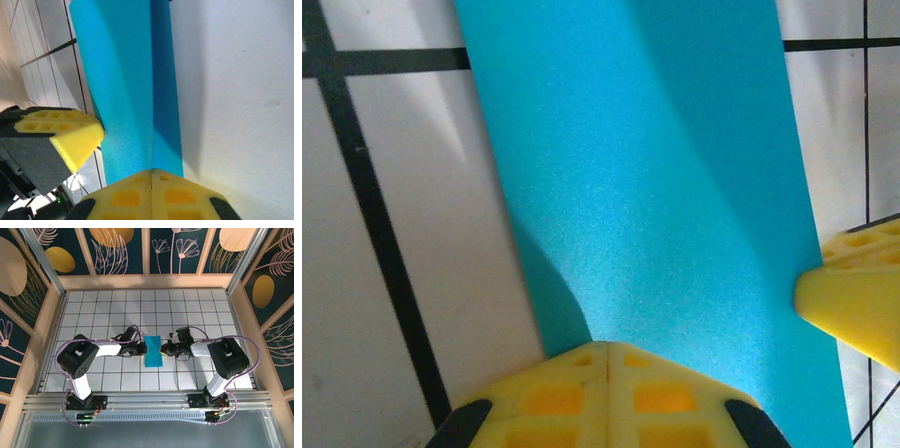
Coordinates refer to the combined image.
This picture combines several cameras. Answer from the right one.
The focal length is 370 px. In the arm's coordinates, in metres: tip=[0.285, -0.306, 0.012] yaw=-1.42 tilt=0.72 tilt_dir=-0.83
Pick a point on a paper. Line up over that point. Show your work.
Paper: at (657, 187)
Spot straight below the gripper: (600, 358)
Error right in the image ≈ 0.018 m
Error up in the image ≈ 0.044 m
Image right, in the arm's axes = (cos(yaw), sin(yaw)) = (cos(-1.42), sin(-1.42)) = (0.150, -0.989)
Image up, in the arm's axes = (-sin(yaw), cos(yaw)) = (0.989, 0.150)
Move = error right * image right + error up * image up = 0.018 * (0.150, -0.989) + 0.044 * (0.989, 0.150) = (0.046, -0.011) m
Goal = tip + move = (0.285, -0.306) + (0.046, -0.011) = (0.331, -0.317) m
Length of the move = sqrt(0.046^2 + (-0.011)^2) = 0.047 m
Lined up to begin with (within 0.02 m)? 0.047 >= 0.02, so no
